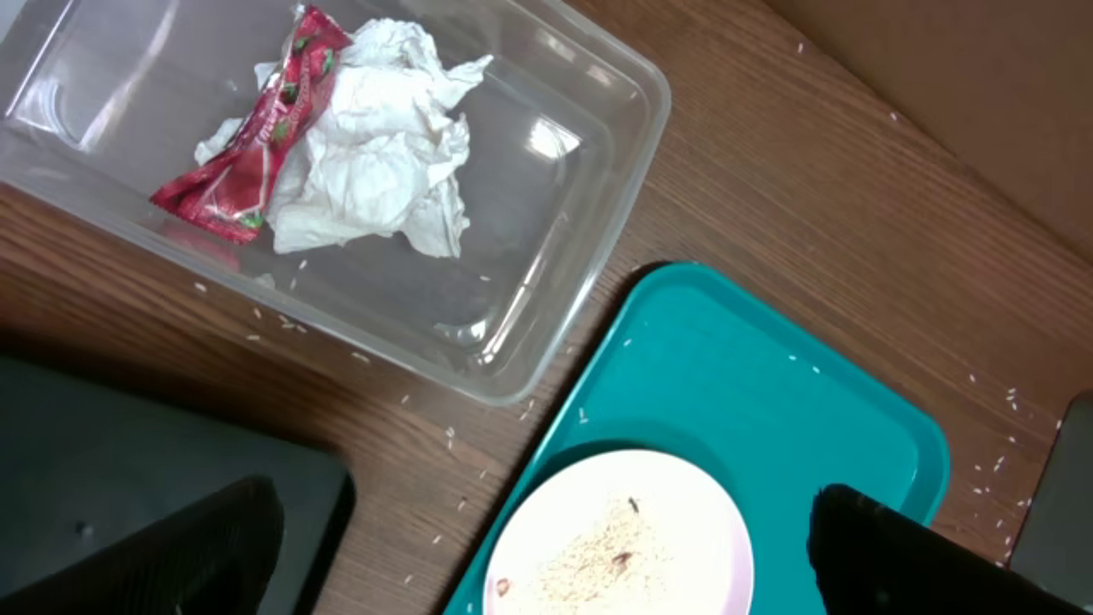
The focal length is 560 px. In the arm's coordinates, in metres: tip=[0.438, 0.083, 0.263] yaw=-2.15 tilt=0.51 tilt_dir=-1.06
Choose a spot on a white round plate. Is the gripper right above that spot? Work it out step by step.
White round plate: pixel (680, 496)
Where the gripper would land: (455, 375)
Gap right in the picture: about 0.160 m
Gap up in the picture: about -0.097 m
Picture right, in the arm's axes = (cos(yaw), sin(yaw)) = (cos(-2.15), sin(-2.15)) = (-0.547, -0.837)
Picture up, in the arm's axes = (-sin(yaw), cos(yaw)) = (0.837, -0.547)
Move = gap right * picture right + gap up * picture up = 0.160 * (-0.547, -0.837) + (-0.097) * (0.837, -0.547) = (-0.169, -0.081) m
Goal = tip + move = (0.438, 0.083) + (-0.169, -0.081) = (0.269, 0.002) m
Length of the move = sqrt((-0.169)^2 + (-0.081)^2) = 0.187 m
Lined up (within 0.02 m)? 0.187 >= 0.02, so no
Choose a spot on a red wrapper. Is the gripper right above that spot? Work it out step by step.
Red wrapper: pixel (217, 197)
Where the gripper would land: (455, 375)
Gap right in the picture: about -0.121 m
Gap up in the picture: about 0.090 m
Picture right, in the arm's axes = (cos(yaw), sin(yaw)) = (cos(-2.15), sin(-2.15)) = (-0.547, -0.837)
Picture up, in the arm's axes = (-sin(yaw), cos(yaw)) = (0.837, -0.547)
Move = gap right * picture right + gap up * picture up = -0.121 * (-0.547, -0.837) + 0.090 * (0.837, -0.547) = (0.142, 0.052) m
Goal = tip + move = (0.438, 0.083) + (0.142, 0.052) = (0.580, 0.135) m
Length of the move = sqrt(0.142^2 + 0.052^2) = 0.151 m
Lined up (within 0.02 m)? 0.151 >= 0.02, so no
